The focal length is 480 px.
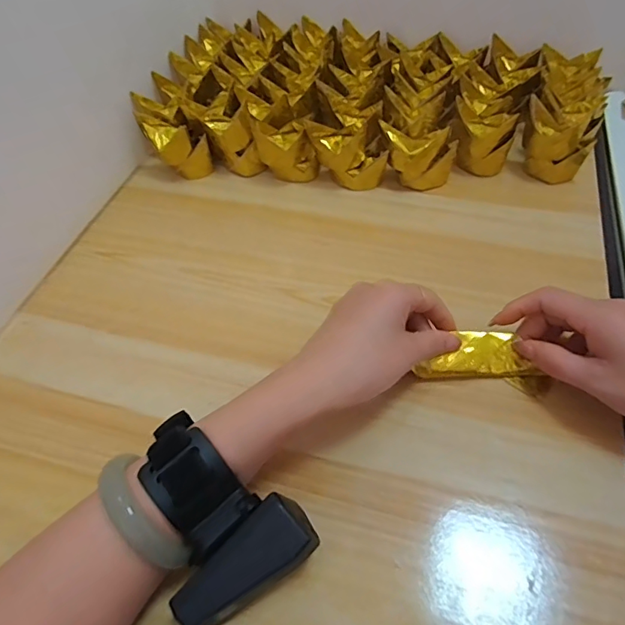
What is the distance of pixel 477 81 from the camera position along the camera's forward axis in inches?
18.13

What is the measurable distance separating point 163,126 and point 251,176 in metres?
0.097

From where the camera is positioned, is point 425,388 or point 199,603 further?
point 425,388

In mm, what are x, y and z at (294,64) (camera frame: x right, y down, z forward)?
(-18, -273, 505)

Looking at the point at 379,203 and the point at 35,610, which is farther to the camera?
the point at 379,203

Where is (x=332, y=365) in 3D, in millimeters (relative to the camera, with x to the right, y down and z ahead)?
(12, 28, 267)

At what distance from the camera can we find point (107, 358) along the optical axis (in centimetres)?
36.7

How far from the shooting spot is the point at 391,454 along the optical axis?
1.002ft

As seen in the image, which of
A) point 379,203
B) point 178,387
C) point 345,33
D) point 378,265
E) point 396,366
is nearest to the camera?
point 396,366

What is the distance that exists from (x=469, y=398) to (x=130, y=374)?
24.0 cm

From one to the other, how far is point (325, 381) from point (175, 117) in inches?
13.53

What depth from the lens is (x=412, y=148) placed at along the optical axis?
0.427 metres

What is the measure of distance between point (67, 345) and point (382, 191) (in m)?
0.299

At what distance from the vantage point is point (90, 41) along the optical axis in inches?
19.16

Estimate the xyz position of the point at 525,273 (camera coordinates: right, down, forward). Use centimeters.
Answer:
(17.4, -3.3, 37.4)

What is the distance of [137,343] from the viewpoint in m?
0.373

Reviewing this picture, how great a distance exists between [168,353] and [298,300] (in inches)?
4.14

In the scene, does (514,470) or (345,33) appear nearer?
(514,470)

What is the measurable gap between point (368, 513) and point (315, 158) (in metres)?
0.320

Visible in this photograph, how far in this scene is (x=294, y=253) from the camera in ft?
1.360

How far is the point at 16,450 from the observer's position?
33.0cm

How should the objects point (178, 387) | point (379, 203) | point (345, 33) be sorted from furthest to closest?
point (345, 33)
point (379, 203)
point (178, 387)

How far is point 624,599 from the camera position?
249 mm
